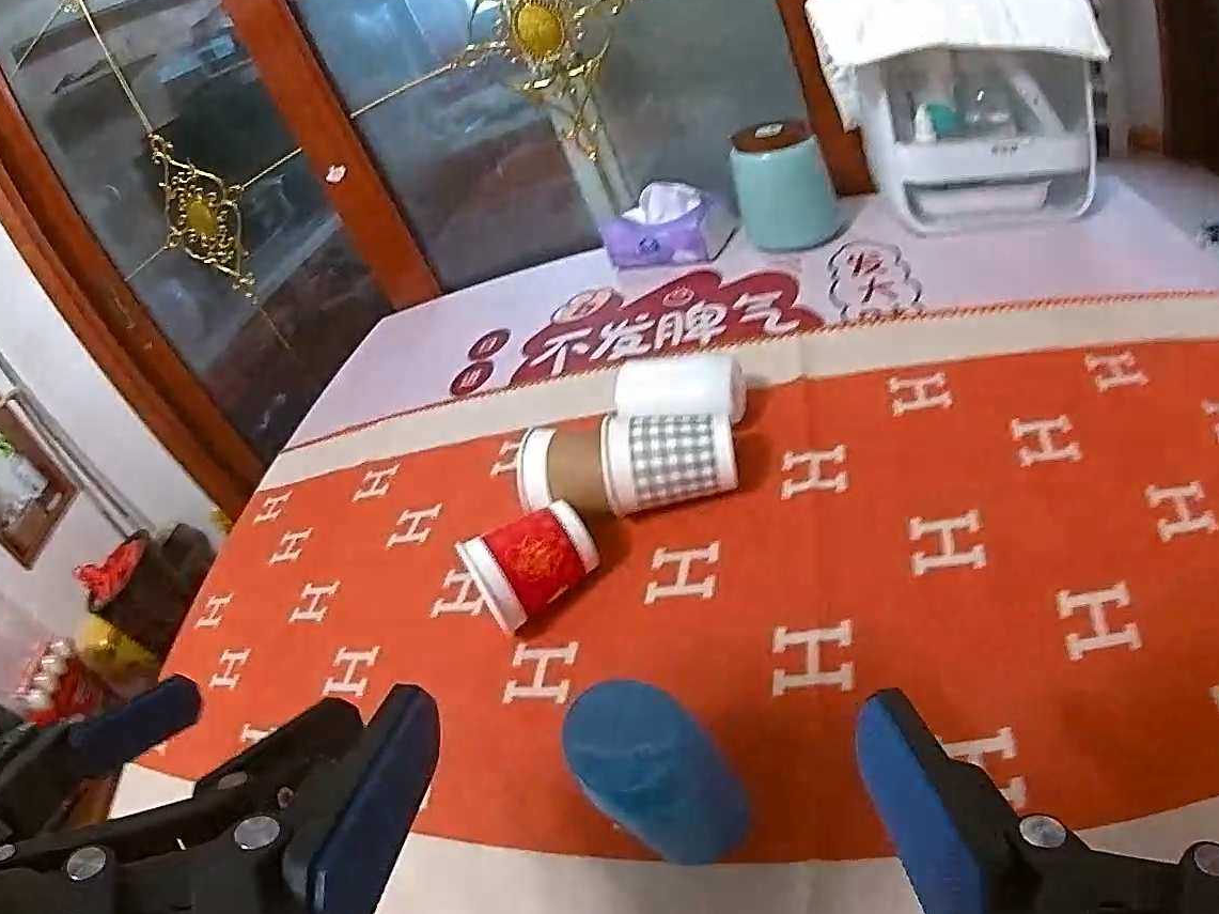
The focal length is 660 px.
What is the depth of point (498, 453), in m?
0.62
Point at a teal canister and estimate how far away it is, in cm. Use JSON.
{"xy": [787, 200], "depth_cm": 66.1}
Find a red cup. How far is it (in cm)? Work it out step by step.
Position in the image: (538, 557)
Endpoints: (479, 592), (587, 531)
Apparent size = sqrt((587 - 479)^2 + (592 - 531)^2) = 124 px
True size ≈ 8.4 cm
Distance = focal length * true size / apparent size = 660 * 8.4 / 124 = 44.7 cm
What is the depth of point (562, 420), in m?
0.62
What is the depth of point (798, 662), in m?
0.38
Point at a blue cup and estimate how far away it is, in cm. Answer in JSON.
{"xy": [645, 765], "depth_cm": 25.6}
